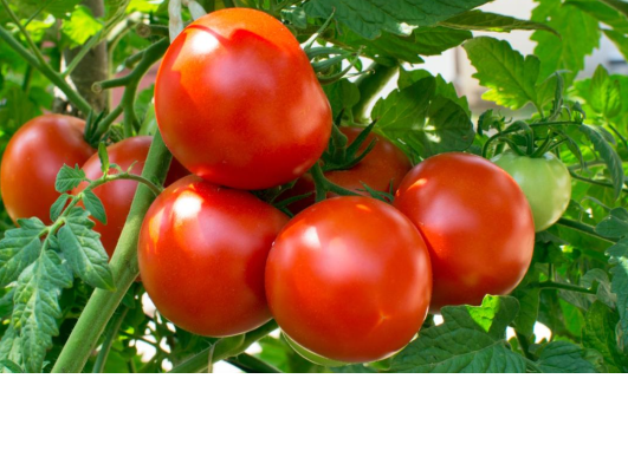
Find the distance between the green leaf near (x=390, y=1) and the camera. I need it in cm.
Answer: 55.7 centimetres from the camera.
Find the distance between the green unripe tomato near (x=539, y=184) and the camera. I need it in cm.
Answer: 58.2 centimetres from the camera.
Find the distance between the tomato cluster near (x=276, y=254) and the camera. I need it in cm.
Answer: 49.1 centimetres from the camera.
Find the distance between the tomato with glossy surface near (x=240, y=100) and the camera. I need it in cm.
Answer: 48.6 centimetres from the camera.
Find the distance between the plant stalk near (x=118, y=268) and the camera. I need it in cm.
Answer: 53.1 centimetres from the camera.
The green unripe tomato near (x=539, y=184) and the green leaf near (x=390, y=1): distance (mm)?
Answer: Best guess: 121 millimetres.
